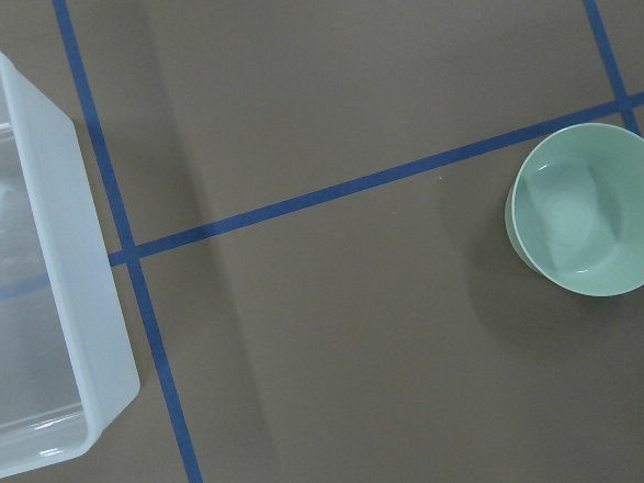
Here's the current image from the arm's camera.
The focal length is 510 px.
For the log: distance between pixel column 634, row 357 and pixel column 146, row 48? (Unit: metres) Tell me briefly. Best guess: 0.442 metres.
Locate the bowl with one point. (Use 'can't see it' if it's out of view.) column 592, row 209
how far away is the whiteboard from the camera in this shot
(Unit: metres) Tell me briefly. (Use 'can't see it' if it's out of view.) can't see it
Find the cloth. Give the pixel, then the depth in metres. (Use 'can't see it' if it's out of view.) can't see it
